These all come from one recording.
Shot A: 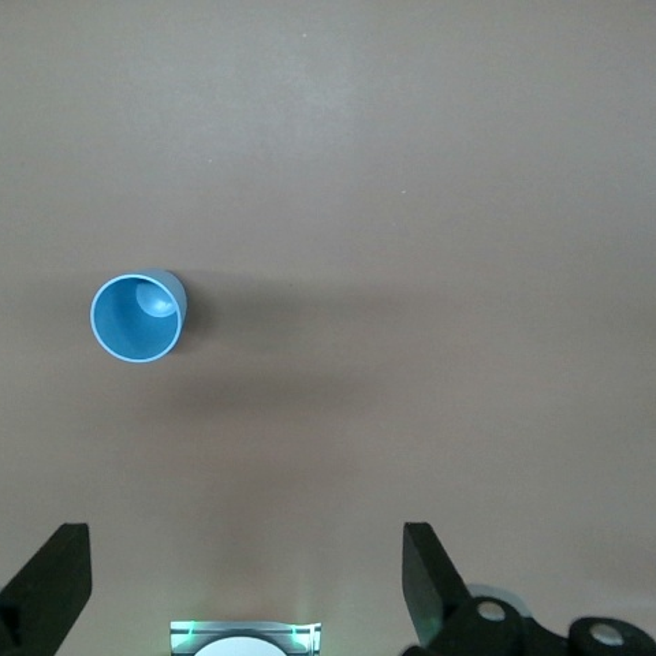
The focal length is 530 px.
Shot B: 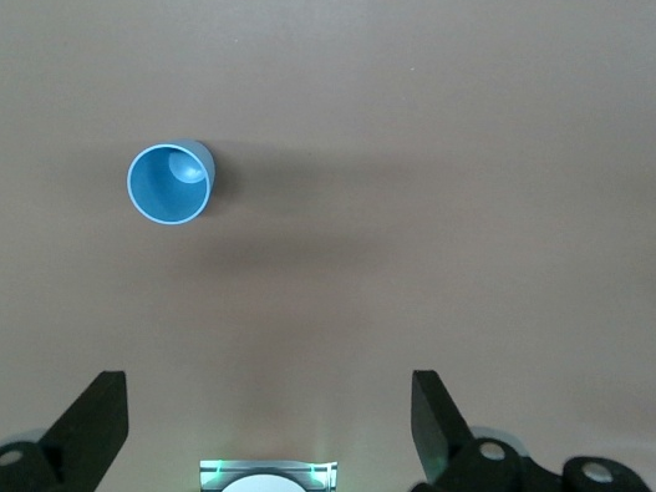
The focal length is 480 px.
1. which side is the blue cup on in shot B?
left
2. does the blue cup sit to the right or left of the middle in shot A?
left
